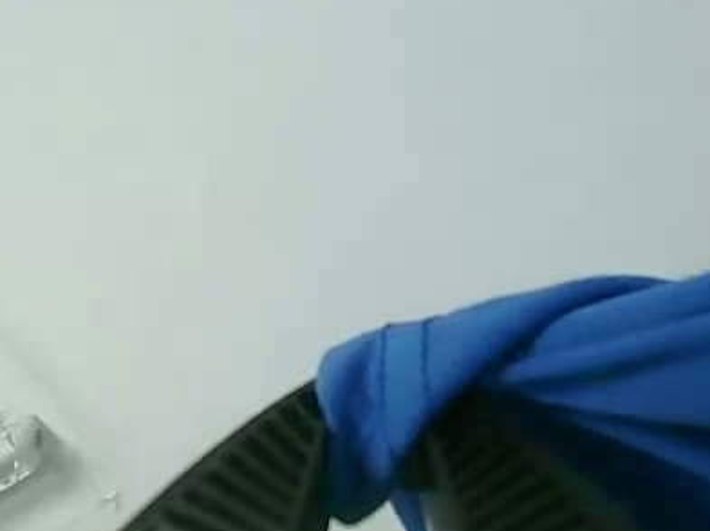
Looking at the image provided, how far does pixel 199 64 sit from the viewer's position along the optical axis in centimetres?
53.3

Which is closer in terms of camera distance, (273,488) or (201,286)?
(273,488)

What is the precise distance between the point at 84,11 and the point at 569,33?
310mm

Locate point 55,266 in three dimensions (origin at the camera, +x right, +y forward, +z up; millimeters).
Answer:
(-200, 572, 0)

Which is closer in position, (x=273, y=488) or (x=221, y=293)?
(x=273, y=488)

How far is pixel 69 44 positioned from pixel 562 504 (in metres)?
0.508

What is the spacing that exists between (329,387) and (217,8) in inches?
17.67

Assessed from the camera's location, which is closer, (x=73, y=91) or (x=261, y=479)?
(x=261, y=479)

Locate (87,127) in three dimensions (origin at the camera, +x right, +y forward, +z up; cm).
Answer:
(-17.2, 54.4, 9.0)

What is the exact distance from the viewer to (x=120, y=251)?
56.8 cm

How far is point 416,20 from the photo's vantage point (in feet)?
1.718

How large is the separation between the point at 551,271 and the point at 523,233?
36mm

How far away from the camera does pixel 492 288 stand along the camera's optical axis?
0.575 meters

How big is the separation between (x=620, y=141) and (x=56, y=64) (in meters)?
0.371

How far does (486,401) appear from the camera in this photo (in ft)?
0.396

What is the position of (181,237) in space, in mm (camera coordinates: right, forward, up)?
(-117, 565, 19)

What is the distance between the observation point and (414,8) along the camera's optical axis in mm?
522

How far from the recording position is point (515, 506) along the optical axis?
0.318ft

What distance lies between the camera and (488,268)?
0.571 m

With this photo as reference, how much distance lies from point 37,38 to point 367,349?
0.479 meters

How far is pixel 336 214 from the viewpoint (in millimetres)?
560
